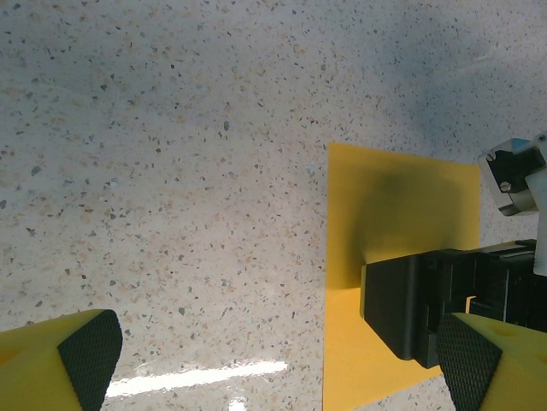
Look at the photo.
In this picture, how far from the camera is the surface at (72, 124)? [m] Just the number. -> 0.153
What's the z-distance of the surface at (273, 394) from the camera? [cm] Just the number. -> 20.7
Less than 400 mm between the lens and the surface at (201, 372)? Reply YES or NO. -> YES
